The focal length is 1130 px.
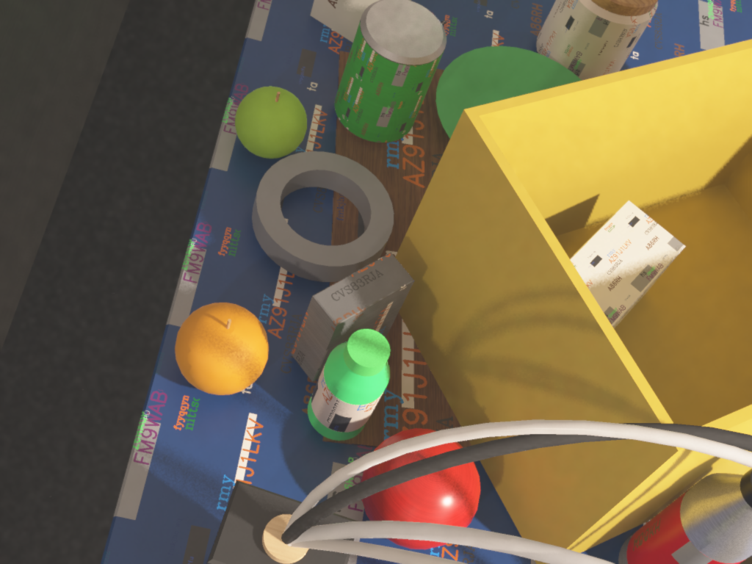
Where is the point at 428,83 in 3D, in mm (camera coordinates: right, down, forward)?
(45, -169, 957)

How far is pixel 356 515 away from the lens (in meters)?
0.815

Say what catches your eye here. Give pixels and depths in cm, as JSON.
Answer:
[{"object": "can", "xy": [389, 70], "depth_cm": 92.2}, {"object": "box", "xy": [351, 311], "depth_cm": 79.8}]

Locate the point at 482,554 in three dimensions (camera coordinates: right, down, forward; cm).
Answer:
(7.8, 19.8, 82.3)

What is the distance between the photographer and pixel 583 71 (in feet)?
3.548

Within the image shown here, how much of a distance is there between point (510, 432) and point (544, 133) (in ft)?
1.112

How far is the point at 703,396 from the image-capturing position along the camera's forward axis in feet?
3.081

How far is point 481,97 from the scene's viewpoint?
1059 mm

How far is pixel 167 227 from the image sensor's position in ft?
6.371

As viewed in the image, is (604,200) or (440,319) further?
(604,200)

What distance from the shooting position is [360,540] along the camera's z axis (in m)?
0.806

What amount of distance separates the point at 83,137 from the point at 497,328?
4.547 feet

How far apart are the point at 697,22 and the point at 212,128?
1087 millimetres

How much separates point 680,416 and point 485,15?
1.481ft

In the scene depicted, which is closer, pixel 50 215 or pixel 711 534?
pixel 711 534

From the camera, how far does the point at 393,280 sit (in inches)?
32.29

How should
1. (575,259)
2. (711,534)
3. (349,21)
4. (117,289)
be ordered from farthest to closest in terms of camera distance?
1. (117,289)
2. (349,21)
3. (575,259)
4. (711,534)

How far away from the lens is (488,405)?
82.5cm
